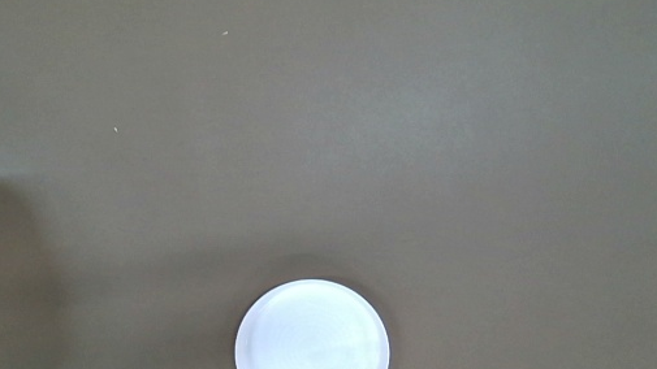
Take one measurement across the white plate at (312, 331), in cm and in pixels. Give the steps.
True size ≈ 18.3 cm
Opposite edges: (236, 352), (388, 352)
Size in pixels = 388 - 236 = 152 px
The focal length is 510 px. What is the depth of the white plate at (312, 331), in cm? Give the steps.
Distance = focal length × true size / size in pixels = 510 × 18.3 / 152 = 61.4 cm
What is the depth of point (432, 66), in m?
0.56
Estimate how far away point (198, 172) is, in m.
0.59
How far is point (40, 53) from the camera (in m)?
0.57
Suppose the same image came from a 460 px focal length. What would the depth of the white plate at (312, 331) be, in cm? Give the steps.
Distance = focal length × true size / size in pixels = 460 × 18.3 / 152 = 55.4 cm
